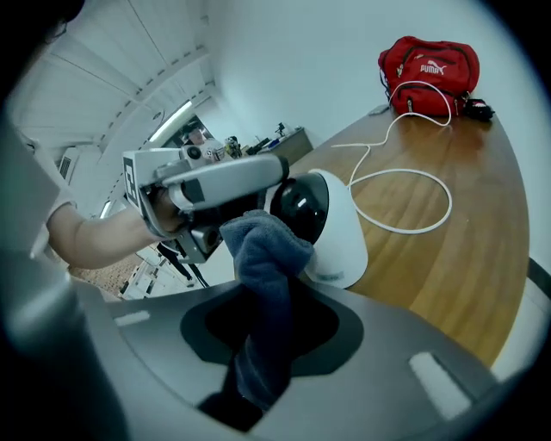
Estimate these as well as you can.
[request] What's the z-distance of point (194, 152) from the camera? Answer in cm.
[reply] 13.4
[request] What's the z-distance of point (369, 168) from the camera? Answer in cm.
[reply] 22.0
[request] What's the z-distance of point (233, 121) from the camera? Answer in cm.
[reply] 306.3
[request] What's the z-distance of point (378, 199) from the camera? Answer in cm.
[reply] 16.4
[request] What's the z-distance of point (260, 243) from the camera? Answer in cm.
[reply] 9.0
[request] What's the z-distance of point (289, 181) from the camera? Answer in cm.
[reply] 9.6
